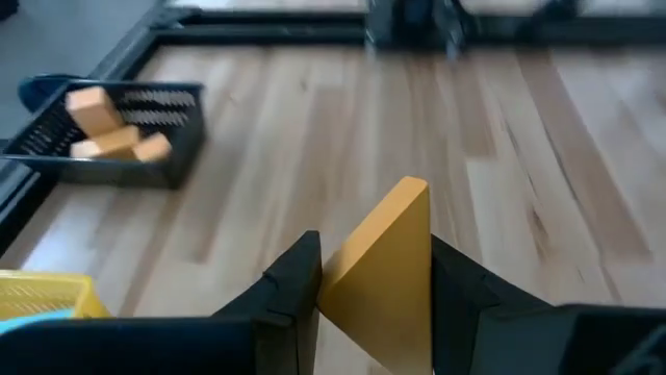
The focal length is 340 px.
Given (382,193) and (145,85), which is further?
(145,85)

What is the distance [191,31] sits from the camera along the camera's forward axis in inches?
18.96

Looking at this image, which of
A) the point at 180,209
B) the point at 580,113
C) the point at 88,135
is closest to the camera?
the point at 180,209

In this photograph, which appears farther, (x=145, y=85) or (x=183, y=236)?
(x=145, y=85)

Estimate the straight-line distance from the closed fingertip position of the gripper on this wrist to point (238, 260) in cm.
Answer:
19.3

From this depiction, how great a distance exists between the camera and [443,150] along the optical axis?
1.115 feet

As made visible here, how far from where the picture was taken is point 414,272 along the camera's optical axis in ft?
0.28

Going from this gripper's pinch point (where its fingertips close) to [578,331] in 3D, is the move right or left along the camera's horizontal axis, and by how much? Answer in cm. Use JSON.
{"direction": "right", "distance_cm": 1.9}

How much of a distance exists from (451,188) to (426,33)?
0.24 metres

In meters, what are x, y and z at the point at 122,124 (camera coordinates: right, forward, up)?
(-0.223, 0.349, 0.069)

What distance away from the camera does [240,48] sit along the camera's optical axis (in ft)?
1.57

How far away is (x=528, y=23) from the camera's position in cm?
43.8

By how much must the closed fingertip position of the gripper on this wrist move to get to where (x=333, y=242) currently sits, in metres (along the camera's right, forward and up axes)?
(-0.012, 0.173, -0.024)

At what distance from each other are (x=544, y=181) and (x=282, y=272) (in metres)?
0.31

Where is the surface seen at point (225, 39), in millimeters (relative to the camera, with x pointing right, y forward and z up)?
(-157, 477, 216)

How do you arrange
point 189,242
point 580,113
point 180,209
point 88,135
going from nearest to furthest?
point 189,242
point 180,209
point 88,135
point 580,113

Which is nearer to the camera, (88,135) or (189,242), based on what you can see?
(189,242)

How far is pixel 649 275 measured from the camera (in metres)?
0.25

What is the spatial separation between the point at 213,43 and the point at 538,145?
0.44 meters

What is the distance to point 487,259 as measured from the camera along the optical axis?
10.48 inches

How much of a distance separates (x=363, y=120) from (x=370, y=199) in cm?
10.8

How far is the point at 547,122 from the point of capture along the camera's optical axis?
35.6 cm

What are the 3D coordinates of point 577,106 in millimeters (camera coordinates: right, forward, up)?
(267, 369, 93)

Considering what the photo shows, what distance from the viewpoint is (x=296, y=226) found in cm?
29.4

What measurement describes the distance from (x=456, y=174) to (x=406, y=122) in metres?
0.09

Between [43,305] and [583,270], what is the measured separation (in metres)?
0.41

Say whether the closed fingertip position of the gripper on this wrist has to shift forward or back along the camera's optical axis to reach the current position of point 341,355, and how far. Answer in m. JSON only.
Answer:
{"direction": "forward", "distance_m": 0.120}
